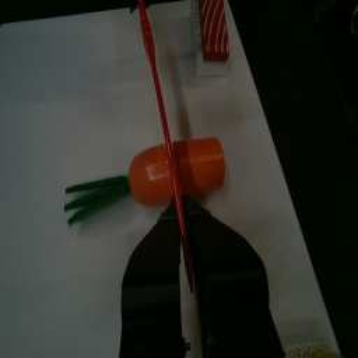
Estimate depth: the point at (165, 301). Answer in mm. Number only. 70
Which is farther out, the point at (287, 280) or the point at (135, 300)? point at (287, 280)
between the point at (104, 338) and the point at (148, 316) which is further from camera point at (104, 338)
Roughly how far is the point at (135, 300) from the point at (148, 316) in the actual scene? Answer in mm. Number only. 6
